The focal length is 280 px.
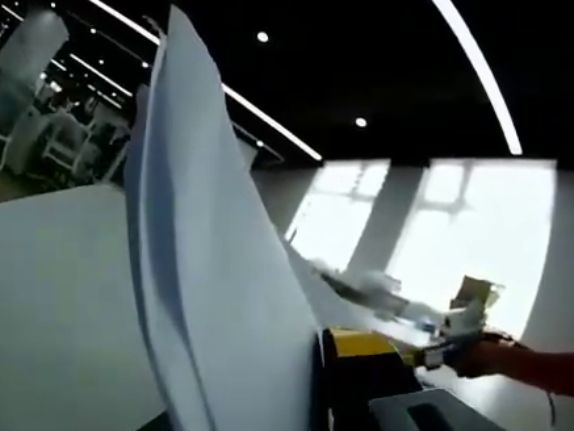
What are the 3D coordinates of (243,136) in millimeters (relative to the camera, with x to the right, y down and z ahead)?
(-939, -1671, 5676)

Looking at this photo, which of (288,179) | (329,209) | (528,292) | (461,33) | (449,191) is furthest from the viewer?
(288,179)

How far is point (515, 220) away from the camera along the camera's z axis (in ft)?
6.820

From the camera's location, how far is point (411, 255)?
294.9 cm

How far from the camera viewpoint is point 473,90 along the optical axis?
2.052m

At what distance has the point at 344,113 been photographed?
3.537 meters

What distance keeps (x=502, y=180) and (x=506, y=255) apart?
2.919 ft

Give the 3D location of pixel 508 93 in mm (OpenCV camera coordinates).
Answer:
(2080, -1130, 1799)

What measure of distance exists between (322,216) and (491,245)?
274.4cm

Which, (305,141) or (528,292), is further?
(305,141)

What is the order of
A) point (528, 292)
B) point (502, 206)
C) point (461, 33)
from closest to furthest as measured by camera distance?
point (461, 33), point (528, 292), point (502, 206)

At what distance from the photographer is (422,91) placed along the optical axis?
247.4 cm

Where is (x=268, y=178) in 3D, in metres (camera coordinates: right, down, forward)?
(-0.443, -0.892, 6.602)

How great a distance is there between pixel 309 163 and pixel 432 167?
9.083 ft

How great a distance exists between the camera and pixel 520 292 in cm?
176.1

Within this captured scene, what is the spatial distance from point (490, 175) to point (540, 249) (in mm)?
1103

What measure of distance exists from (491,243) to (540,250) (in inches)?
21.81

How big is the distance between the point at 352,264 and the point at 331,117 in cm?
208.4

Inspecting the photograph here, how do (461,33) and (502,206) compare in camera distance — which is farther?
(502,206)

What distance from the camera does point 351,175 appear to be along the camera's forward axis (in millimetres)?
4423

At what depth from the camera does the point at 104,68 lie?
185.72 inches

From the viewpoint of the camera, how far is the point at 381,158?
404.5 cm
